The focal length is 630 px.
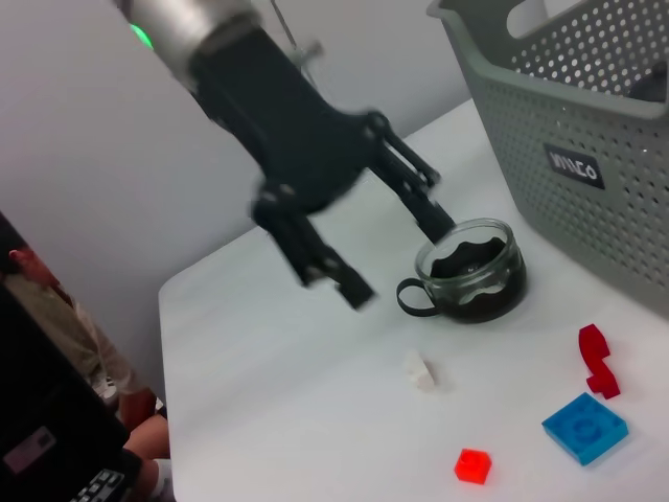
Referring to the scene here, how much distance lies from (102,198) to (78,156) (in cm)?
5.6

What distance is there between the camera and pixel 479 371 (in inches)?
16.97

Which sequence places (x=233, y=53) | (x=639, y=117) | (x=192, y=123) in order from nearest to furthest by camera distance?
(x=639, y=117), (x=233, y=53), (x=192, y=123)

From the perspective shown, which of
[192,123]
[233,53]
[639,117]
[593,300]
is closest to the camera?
[639,117]

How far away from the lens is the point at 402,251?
601mm

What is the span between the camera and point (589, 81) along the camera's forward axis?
0.551 meters

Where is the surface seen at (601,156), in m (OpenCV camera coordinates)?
(0.143, -0.054, 0.350)

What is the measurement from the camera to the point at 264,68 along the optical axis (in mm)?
362

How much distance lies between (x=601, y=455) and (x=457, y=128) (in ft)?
1.643

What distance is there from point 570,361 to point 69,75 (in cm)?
59.4

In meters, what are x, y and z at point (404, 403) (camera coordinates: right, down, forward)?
(0.044, 0.103, 0.441)

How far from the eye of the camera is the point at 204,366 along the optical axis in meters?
0.607

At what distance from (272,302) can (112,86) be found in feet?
1.023

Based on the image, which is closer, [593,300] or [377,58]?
[593,300]

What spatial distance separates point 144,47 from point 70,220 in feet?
0.730

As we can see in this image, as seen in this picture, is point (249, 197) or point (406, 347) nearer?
point (406, 347)

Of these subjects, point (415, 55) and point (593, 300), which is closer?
point (593, 300)

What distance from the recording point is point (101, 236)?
0.783 metres

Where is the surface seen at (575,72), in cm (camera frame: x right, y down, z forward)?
(20.0, -15.5, 54.6)

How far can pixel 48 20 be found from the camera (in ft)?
2.213

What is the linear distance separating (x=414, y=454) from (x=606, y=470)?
11.5 centimetres

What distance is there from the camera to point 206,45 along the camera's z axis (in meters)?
0.360

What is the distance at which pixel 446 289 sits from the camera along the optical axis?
45.6 centimetres
